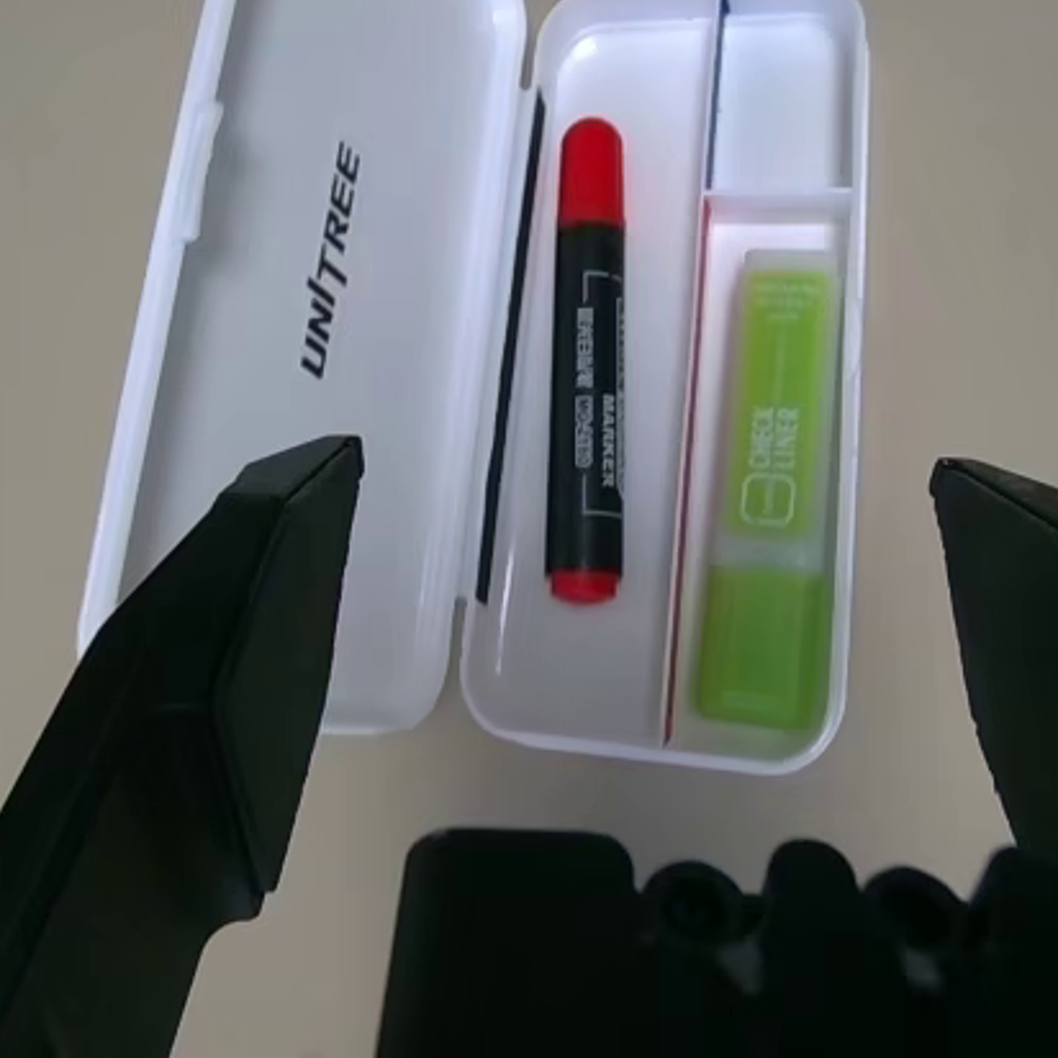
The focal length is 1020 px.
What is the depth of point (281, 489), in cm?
10.1
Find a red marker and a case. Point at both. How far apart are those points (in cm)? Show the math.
Red marker: at (586, 391), depth ~ 24.1 cm
Case: at (353, 250), depth ~ 22.7 cm
Difference in the image plane ~ 6.1 cm
Depth difference = 24.1 - 22.7 = 1.4 cm
Straight-line distance = sqrt(difference in the image plane**2 + depth difference**2) = sqrt(6.1**2 + 1.4**2) = 6.3 cm
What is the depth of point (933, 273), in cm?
24.3
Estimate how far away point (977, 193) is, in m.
0.24
